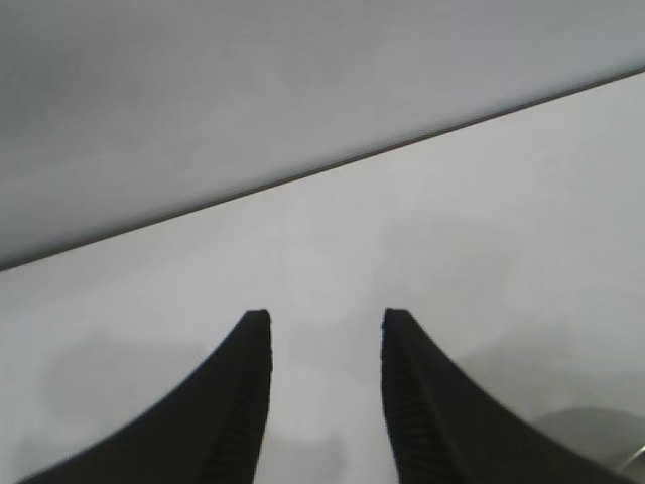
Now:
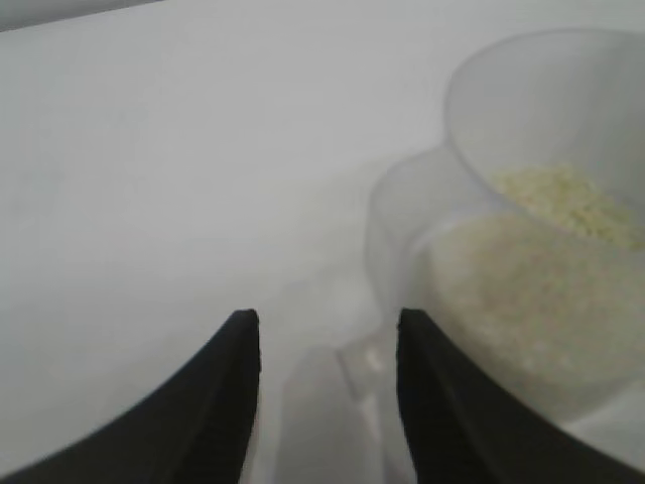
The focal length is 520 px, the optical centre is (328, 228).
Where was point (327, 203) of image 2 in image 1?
out of view
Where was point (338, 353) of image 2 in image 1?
out of view
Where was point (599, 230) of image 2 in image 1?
out of view
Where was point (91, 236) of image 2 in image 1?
out of view
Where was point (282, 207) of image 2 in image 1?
out of view
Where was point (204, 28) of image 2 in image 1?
[78, 321]
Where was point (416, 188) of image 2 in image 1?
out of view
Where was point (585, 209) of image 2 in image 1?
out of view
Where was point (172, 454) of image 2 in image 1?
on the gripper
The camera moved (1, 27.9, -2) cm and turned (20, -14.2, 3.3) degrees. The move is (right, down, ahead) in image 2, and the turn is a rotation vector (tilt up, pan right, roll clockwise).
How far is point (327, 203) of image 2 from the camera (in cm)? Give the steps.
In image 1: out of view, so can't triangulate
Depth by eye: about 20.4 cm
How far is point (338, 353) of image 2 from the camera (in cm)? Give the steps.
In image 1: out of view, so can't triangulate
Depth by eye: about 16.0 cm
